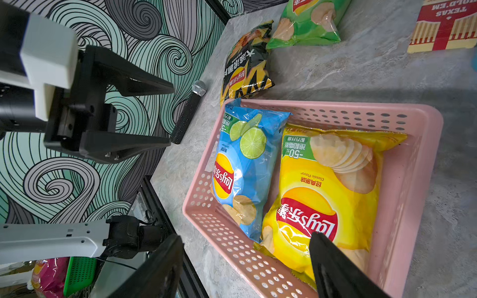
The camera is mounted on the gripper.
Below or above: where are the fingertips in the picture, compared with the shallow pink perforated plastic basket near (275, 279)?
above
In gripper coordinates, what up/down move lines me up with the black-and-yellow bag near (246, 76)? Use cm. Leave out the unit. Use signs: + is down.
-5.2
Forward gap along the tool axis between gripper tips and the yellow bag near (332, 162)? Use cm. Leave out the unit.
12.6
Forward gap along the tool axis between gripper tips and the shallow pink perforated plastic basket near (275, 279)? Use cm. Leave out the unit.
7.5
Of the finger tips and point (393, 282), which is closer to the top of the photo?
the finger tips
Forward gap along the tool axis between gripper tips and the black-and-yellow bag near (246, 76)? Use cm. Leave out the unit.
35.8
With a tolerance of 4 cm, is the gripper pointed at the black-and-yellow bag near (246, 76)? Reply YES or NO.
NO
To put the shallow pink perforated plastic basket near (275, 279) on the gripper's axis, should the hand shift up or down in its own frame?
down
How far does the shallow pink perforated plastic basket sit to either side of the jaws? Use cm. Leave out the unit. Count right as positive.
4.7
